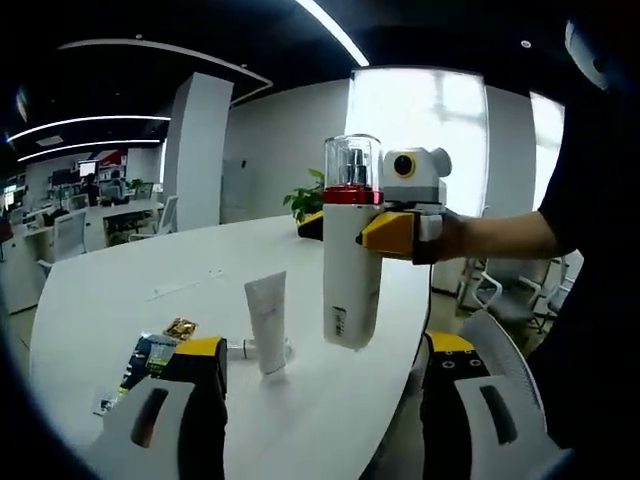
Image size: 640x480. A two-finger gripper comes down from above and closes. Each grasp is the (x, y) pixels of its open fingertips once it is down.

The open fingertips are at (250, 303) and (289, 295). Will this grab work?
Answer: No

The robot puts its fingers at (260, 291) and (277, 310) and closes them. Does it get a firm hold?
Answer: Yes

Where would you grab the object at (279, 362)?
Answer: [[240, 312], [293, 289]]

